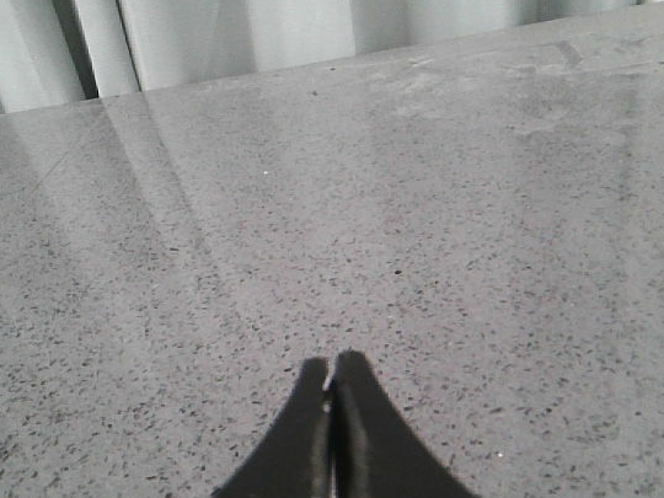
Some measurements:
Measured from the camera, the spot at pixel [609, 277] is 24.7 cm away.
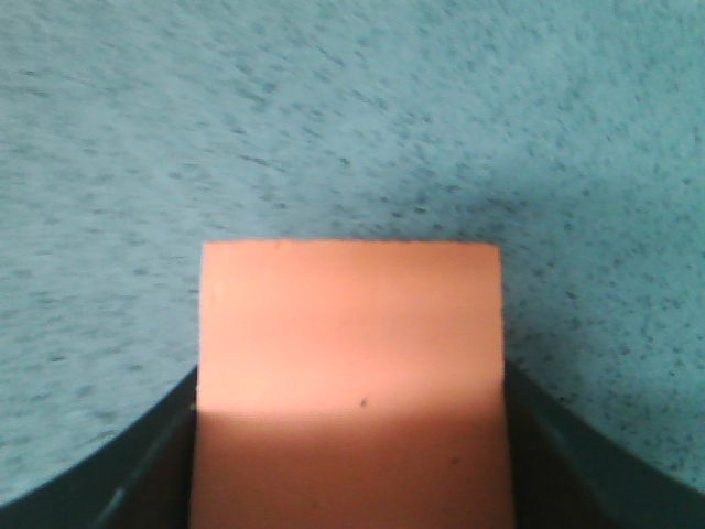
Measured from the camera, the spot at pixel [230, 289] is 10.4 cm away.
